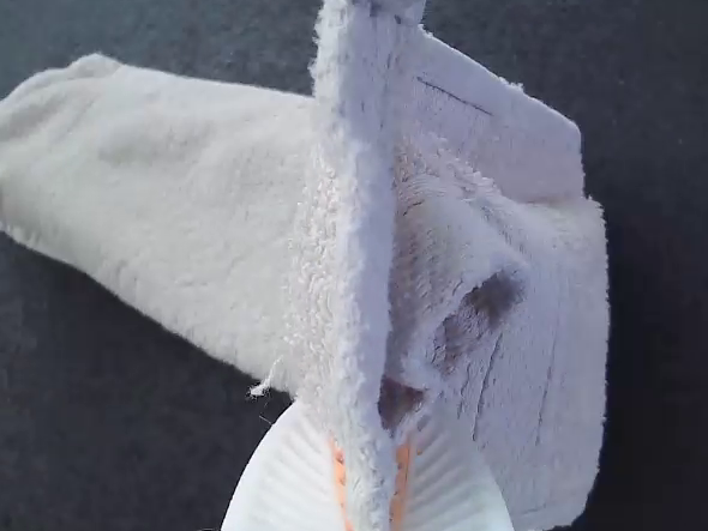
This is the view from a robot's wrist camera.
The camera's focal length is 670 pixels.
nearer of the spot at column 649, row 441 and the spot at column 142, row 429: The spot at column 649, row 441.
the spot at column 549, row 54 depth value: 24 cm.
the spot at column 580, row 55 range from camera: 24 cm.
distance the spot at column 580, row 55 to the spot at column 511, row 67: 3 cm.
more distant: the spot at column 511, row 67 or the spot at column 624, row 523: The spot at column 511, row 67.
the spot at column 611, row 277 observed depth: 20 cm.
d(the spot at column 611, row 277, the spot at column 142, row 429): 18 cm.
